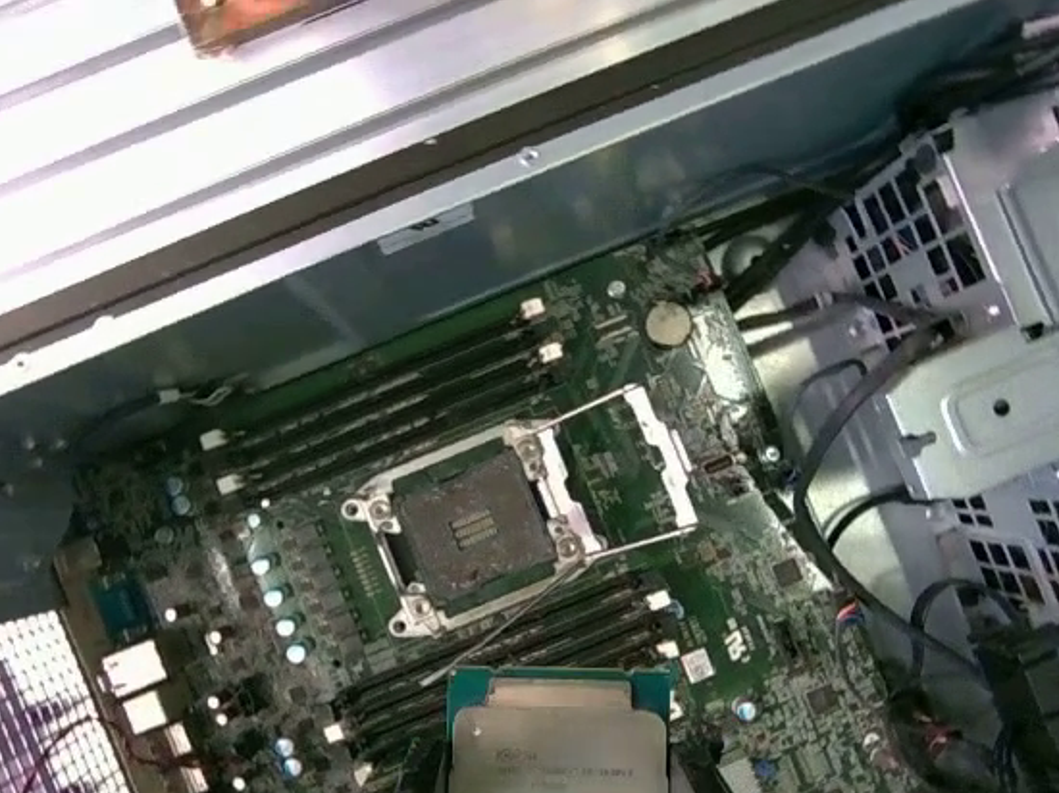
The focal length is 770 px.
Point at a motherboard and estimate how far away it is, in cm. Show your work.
Position in the image: (540, 480)
Endpoints: (172, 762), (787, 533)
Size in the image = √((787 − 172)² + (762 − 533)²) = 656 px
True size ≈ 28.5 cm
Distance = focal length × true size / size in the image = 770 × 28.5 / 656 = 33.5 cm
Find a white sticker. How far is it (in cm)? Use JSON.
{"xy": [697, 666], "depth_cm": 34.0}
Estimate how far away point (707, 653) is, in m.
0.340
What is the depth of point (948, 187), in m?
0.268
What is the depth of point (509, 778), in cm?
15.1
